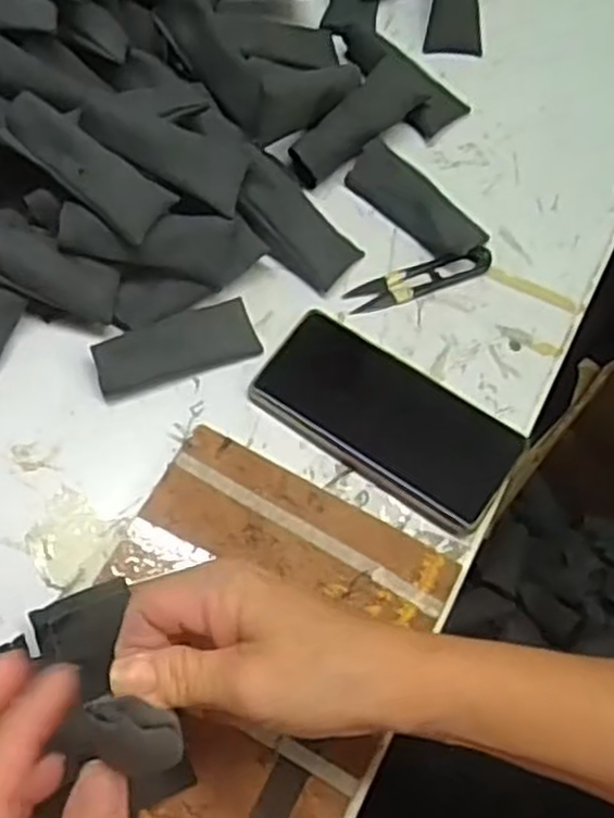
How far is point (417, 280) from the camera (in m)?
0.53
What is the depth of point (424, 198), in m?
0.54
